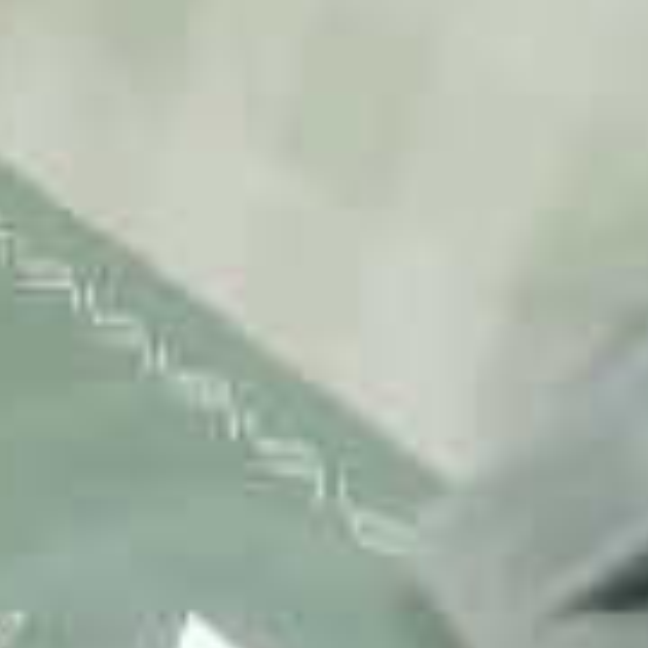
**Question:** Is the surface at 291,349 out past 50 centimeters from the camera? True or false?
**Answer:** False.

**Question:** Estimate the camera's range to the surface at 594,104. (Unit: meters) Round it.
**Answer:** 0.32 meters.

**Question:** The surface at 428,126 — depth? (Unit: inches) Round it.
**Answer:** 14 inches.

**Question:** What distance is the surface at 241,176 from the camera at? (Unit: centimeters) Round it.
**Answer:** 40 centimeters.

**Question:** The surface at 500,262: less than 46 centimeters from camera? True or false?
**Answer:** True.

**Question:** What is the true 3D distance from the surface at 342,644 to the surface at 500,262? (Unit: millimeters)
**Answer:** 96 millimeters.

